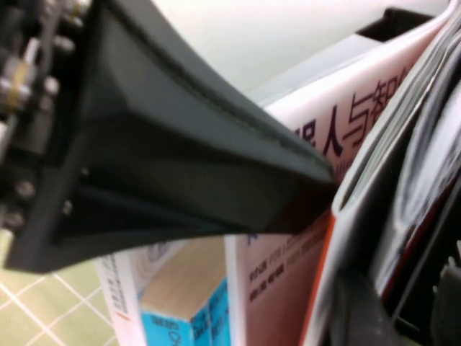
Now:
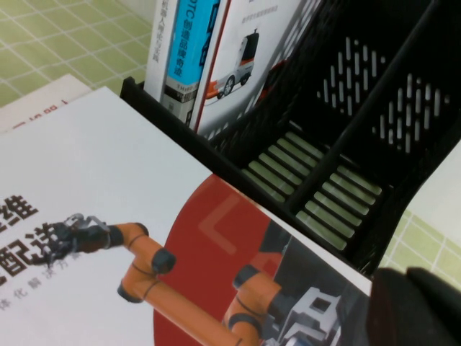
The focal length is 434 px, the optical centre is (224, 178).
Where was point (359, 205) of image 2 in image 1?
out of view
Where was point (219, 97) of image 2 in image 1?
out of view
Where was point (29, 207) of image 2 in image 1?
out of view
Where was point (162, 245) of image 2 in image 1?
out of view
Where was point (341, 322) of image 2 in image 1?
out of view
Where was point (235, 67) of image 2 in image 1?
out of view
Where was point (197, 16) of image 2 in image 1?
out of view
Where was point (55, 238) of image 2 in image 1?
out of view
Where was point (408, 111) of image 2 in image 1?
out of view
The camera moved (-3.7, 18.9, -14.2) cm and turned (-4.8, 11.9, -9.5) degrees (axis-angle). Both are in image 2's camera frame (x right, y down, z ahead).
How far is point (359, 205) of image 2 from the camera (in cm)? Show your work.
Same point in image 1: out of view, so can't triangulate
Estimated depth ~ 51.6 cm
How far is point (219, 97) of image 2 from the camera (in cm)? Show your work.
Same point in image 1: out of view, so can't triangulate
Estimated depth ~ 40.5 cm
